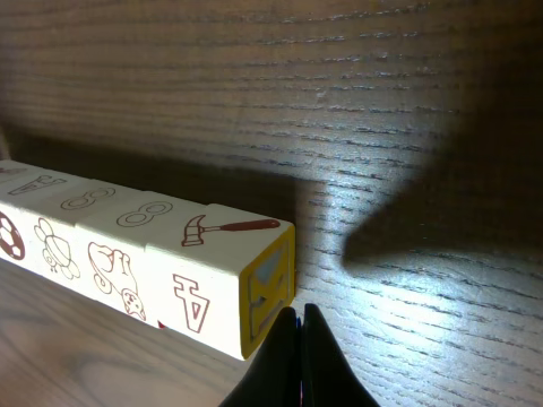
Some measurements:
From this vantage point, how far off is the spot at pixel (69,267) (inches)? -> 4.8 in.
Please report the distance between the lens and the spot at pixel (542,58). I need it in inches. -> The camera is 2.6 in from the spot at pixel (542,58).
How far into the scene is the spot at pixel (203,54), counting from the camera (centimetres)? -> 10.3 cm.
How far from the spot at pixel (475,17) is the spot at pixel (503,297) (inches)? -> approx 2.5 in
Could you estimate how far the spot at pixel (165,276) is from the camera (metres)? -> The depth is 0.098 m.
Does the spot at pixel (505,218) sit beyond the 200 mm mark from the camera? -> no
